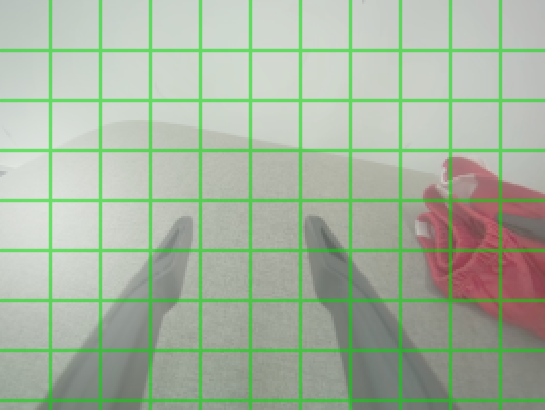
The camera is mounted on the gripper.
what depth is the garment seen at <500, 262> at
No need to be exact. 21 cm
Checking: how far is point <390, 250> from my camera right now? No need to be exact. 27 cm
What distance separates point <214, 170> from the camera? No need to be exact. 34 cm
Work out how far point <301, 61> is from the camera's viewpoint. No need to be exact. 58 cm
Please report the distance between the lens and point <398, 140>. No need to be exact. 65 cm
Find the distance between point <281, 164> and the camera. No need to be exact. 40 cm
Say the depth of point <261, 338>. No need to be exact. 18 cm
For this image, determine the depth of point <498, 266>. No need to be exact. 21 cm
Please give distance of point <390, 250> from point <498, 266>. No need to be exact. 8 cm
